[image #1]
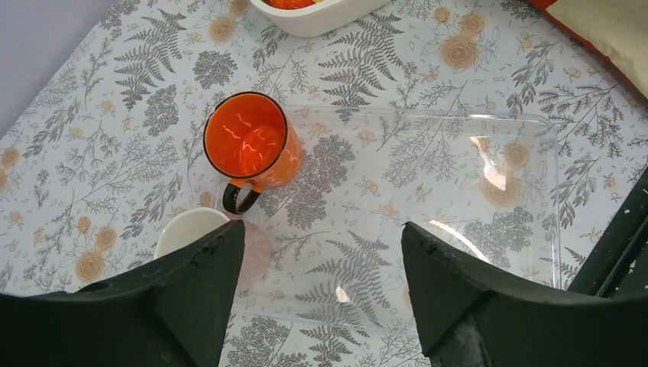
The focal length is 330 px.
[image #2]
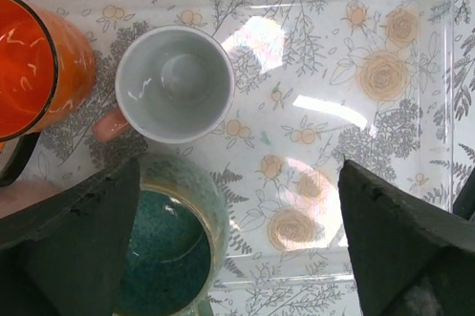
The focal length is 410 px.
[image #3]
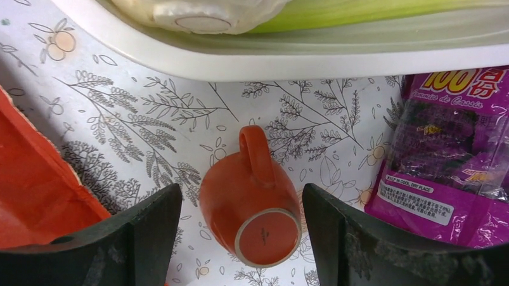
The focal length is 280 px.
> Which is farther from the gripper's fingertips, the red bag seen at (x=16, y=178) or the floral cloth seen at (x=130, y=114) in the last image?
the red bag
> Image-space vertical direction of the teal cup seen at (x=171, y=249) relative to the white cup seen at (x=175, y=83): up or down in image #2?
down
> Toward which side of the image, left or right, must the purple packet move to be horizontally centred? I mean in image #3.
left
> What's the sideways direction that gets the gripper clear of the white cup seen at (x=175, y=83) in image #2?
right
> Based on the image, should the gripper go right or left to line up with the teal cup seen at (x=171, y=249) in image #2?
left
